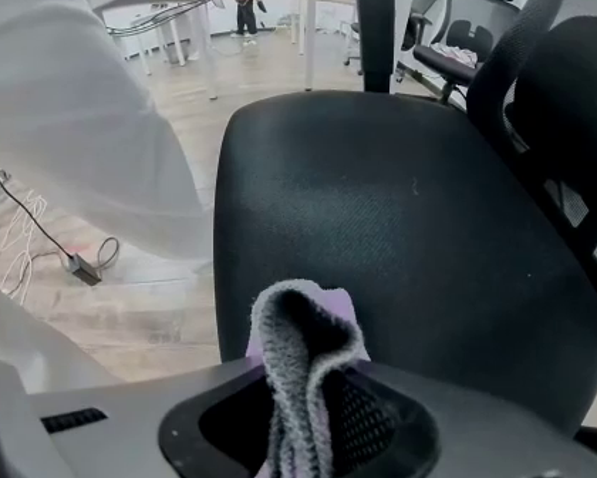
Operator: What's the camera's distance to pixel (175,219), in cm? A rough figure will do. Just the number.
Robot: 44
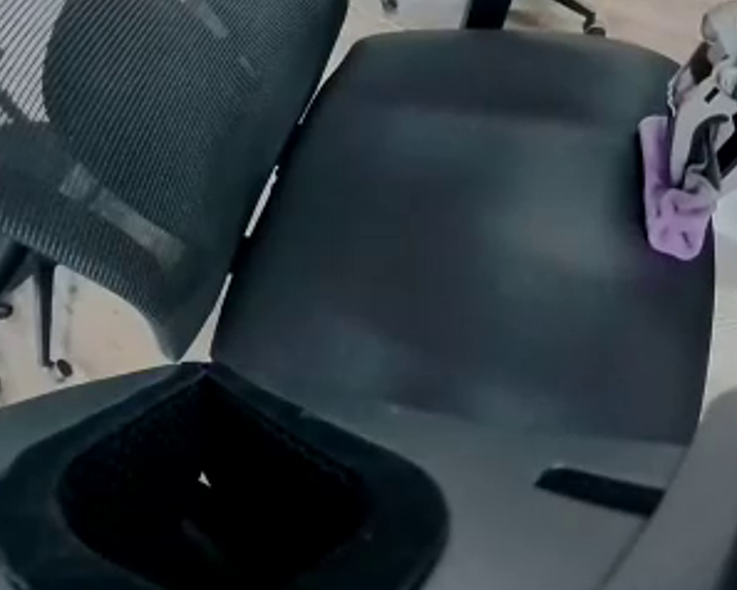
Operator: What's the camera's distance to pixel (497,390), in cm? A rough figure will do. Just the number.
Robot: 32
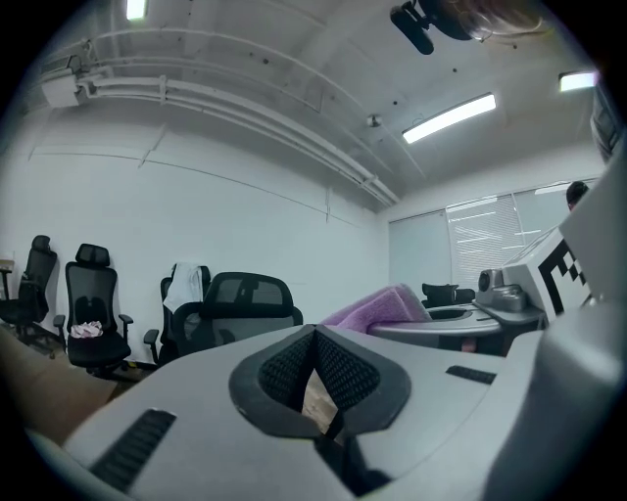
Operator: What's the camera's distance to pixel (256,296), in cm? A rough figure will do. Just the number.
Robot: 54
